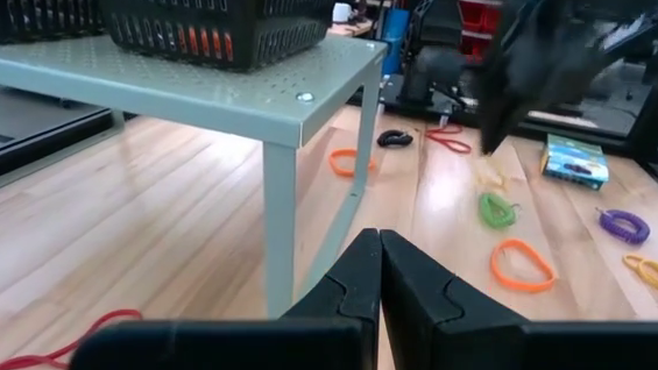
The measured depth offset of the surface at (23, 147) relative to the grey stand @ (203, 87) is 8.3 inches.
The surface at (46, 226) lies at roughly 12.6 inches from the camera.
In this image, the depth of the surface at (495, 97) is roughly 14.0 inches.
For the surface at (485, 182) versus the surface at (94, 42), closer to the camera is the surface at (94, 42).
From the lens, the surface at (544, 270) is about 12.7 inches away.
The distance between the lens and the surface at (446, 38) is 22.2 inches.
